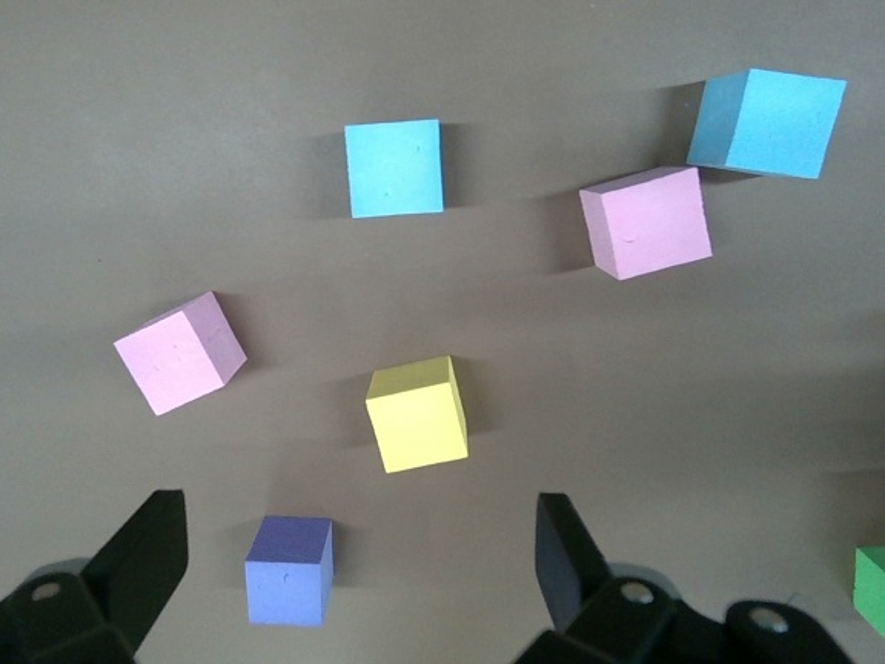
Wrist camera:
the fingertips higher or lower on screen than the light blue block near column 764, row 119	lower
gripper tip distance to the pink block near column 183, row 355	30 cm
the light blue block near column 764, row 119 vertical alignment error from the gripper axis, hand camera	16 cm up
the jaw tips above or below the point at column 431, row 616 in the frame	above
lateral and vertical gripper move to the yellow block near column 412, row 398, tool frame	2 cm to the right and 3 cm down
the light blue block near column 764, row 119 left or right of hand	right
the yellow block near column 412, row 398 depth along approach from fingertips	26 cm
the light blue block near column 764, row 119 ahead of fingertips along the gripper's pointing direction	22 cm
